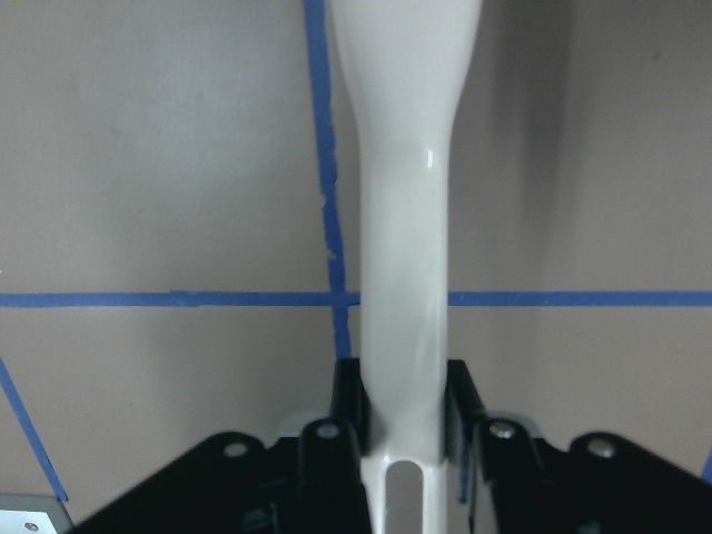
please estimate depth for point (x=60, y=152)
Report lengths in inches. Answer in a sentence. The range from the camera to point (x=60, y=152) is 10.8 in.
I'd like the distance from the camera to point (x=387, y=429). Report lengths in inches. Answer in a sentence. From where the picture was taken, point (x=387, y=429) is about 5.3 in away.
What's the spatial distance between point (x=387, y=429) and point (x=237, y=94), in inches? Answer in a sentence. Point (x=387, y=429) and point (x=237, y=94) sit about 7.3 in from each other.
